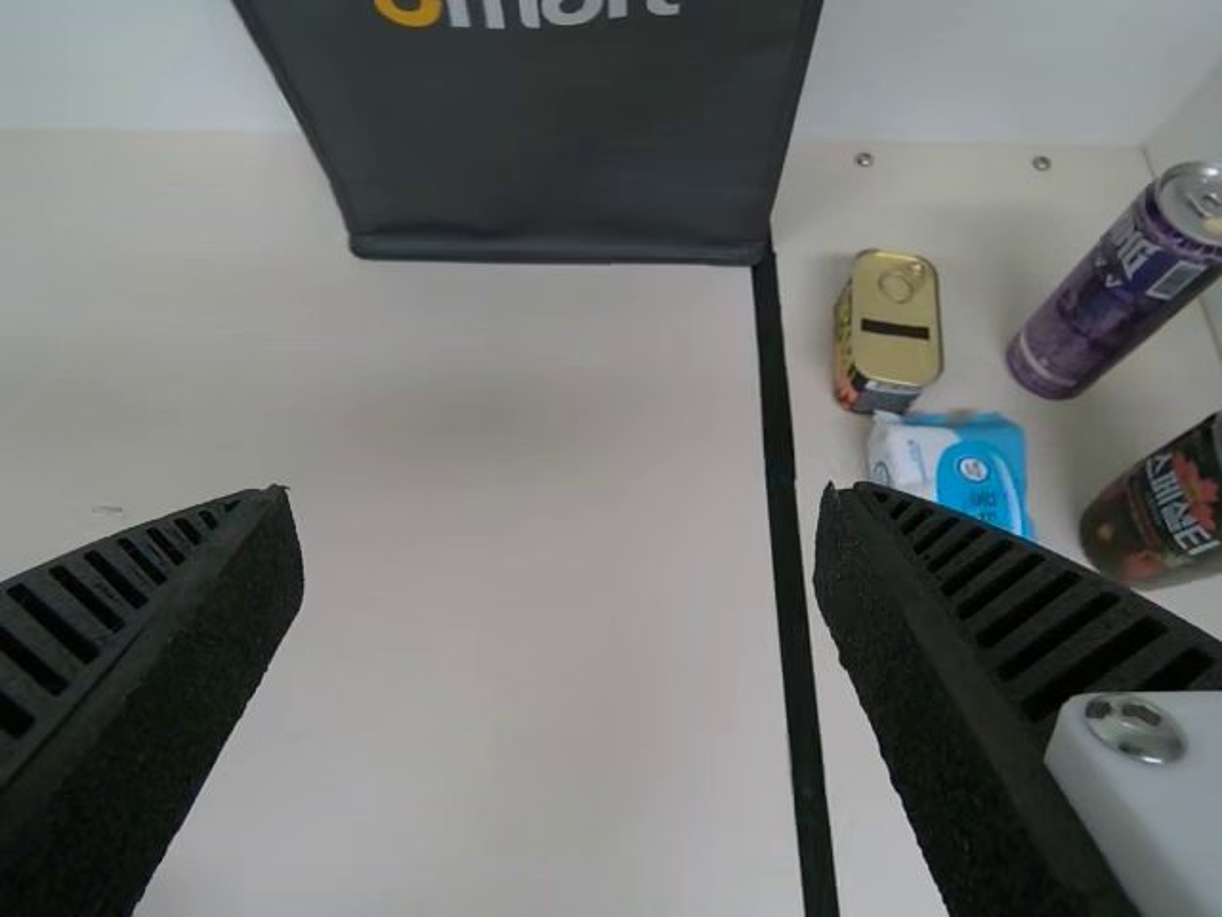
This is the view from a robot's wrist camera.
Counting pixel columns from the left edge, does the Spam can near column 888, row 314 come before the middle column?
no
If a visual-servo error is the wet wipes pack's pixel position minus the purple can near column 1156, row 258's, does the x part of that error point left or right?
left
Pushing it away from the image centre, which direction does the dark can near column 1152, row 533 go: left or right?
right
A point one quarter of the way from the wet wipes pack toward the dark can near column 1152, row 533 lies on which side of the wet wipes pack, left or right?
right
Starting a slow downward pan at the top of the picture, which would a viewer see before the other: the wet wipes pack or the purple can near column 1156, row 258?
the purple can
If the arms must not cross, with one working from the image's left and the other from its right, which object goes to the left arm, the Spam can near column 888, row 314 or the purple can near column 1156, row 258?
the Spam can
